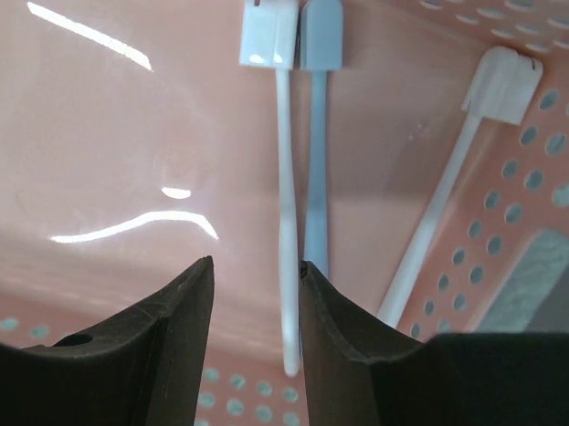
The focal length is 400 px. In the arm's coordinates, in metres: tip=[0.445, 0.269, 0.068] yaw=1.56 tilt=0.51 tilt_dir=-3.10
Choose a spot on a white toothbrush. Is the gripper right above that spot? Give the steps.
White toothbrush: at (289, 202)
Going straight down, the gripper lands at: (261, 217)
Gap right in the picture ~ 0.013 m
Gap up in the picture ~ 0.010 m
Picture right, in the arm's axes = (cos(yaw), sin(yaw)) = (cos(1.56), sin(1.56)) = (0.011, 1.000)
Picture up, in the arm's axes = (-sin(yaw), cos(yaw)) = (-1.000, 0.011)
Move = gap right * picture right + gap up * picture up = 0.013 * (0.011, 1.000) + 0.010 * (-1.000, 0.011) = (-0.010, 0.013) m
Goal = tip + move = (0.445, 0.269) + (-0.010, 0.013) = (0.435, 0.282) m
Distance to move = sqrt((-0.010)**2 + 0.013**2) = 0.016 m
Lined up (within 0.02 m)? 0.016 < 0.02, so yes
